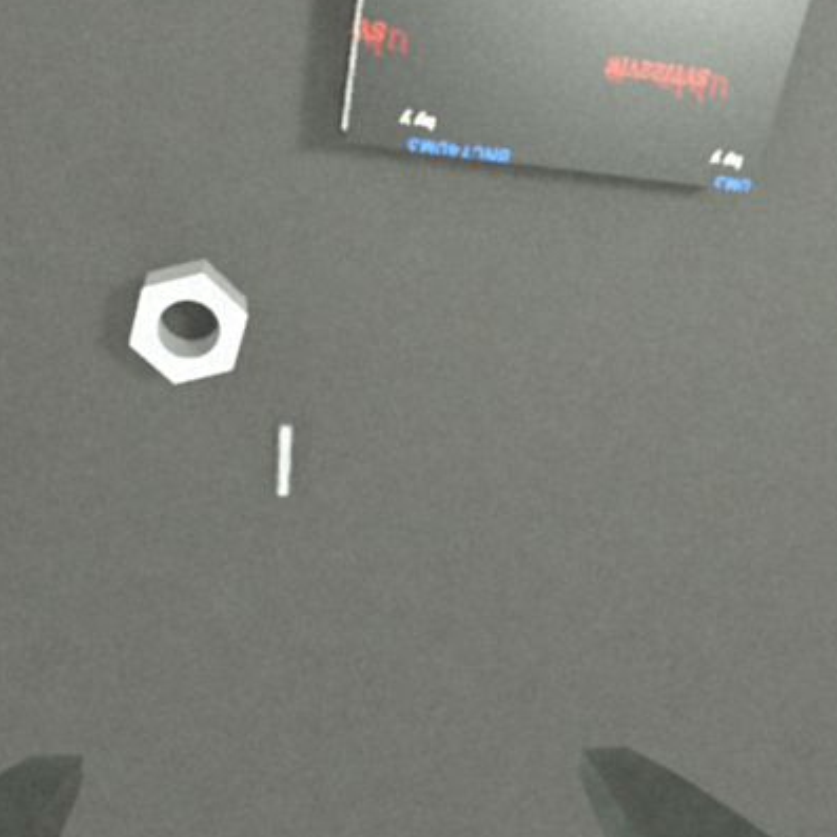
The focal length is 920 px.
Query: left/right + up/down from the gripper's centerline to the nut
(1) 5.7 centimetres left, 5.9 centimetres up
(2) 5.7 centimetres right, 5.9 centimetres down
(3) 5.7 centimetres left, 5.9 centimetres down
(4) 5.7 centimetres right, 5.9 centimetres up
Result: 1
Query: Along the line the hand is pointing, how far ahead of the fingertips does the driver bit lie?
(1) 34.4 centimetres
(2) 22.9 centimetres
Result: 2
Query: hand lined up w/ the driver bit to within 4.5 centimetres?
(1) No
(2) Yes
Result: 2
